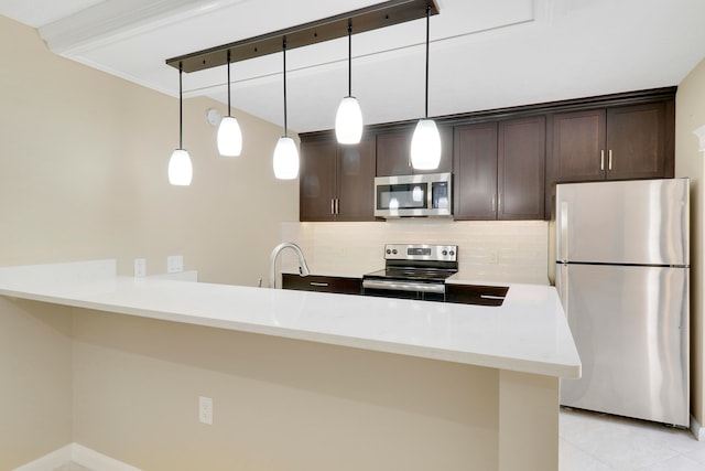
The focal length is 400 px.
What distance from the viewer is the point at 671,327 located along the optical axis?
2645mm

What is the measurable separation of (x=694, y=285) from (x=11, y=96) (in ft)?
13.7

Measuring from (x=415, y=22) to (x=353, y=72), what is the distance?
32.0 inches

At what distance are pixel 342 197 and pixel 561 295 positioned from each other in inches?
87.8

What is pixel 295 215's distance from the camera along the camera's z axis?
4.30 m

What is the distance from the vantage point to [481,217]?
3.60 m

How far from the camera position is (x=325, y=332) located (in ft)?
3.93

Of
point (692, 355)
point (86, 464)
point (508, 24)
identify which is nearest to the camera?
point (508, 24)

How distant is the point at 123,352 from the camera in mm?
2158

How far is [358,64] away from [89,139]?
1.64 metres

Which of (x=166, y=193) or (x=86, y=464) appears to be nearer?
(x=86, y=464)

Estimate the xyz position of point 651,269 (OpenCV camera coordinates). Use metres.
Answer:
(2.02, 0.23, 2.69)

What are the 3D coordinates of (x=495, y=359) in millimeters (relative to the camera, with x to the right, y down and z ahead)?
(360, 311, 1001)

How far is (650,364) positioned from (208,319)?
2.90 m

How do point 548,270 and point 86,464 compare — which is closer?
point 86,464

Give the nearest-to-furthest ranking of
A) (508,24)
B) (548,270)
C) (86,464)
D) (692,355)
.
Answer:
(508,24) < (86,464) < (692,355) < (548,270)

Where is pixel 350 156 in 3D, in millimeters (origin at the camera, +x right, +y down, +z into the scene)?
(-17, -828, 4148)

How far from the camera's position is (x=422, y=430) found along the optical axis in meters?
1.44

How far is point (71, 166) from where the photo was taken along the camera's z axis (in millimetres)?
2242

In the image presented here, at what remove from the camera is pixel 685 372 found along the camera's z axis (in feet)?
8.56

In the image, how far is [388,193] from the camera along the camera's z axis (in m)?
3.90

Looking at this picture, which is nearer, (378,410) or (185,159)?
(378,410)

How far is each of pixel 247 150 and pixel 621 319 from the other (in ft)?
10.5
